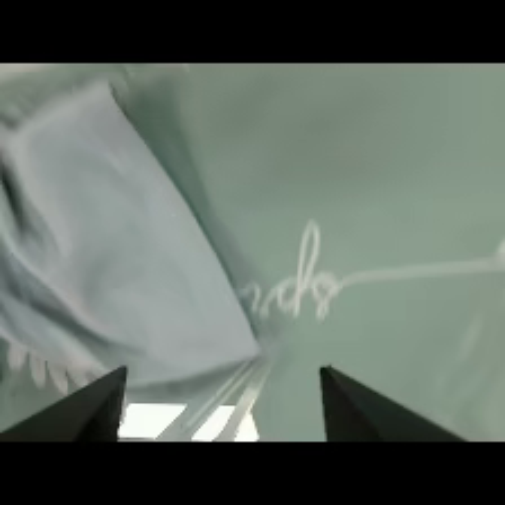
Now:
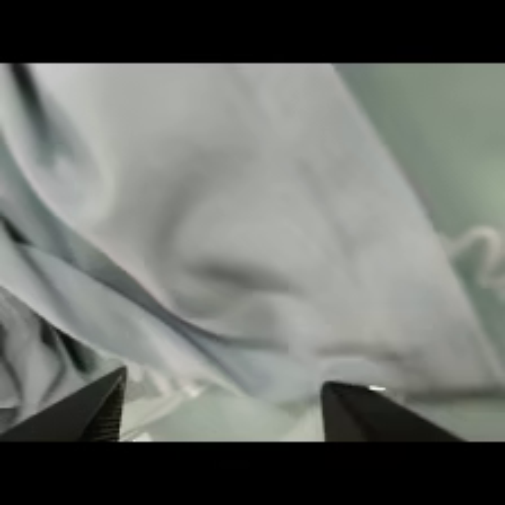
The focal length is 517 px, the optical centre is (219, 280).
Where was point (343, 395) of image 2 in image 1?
on the gripper
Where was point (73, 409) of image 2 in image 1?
on the gripper
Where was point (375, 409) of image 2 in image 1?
on the gripper
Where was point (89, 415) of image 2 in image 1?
on the gripper
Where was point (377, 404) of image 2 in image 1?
on the gripper
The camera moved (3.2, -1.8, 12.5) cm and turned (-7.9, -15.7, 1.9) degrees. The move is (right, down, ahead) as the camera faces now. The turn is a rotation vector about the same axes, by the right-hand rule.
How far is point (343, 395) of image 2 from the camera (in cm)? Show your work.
Match in image 1: it moves with the camera, so can't triangulate
Estimated depth ~ 16.9 cm
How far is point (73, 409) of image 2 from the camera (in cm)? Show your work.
Match in image 1: it moves with the camera, so can't triangulate
Estimated depth ~ 15.2 cm
